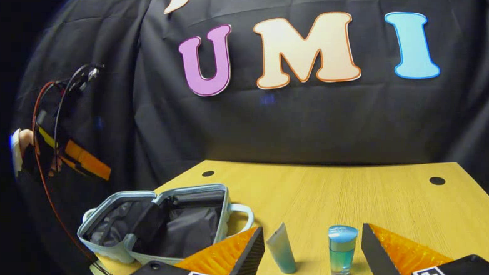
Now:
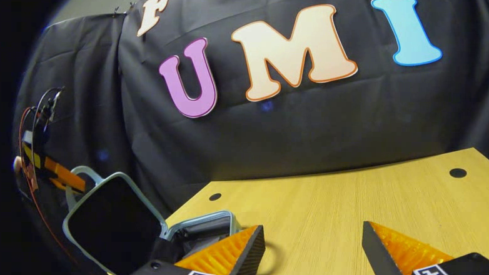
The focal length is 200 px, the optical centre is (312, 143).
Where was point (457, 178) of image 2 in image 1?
[436, 185]
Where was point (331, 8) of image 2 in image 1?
[348, 16]
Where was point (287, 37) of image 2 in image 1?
[304, 36]
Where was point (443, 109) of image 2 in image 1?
[433, 121]
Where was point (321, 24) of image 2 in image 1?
[336, 29]
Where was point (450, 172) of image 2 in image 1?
[430, 179]
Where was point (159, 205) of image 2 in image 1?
[150, 176]
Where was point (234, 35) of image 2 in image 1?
[256, 27]
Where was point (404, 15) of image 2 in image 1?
[412, 32]
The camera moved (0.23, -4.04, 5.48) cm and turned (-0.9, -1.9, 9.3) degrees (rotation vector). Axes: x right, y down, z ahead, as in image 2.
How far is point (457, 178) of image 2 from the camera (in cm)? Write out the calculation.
Match in image 1: (436, 185)
Lens distortion: too large to triangulate
Depth: about 46.2 cm
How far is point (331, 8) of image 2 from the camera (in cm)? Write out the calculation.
Match in image 1: (348, 16)
Lens distortion: too large to triangulate
Depth: about 50.7 cm
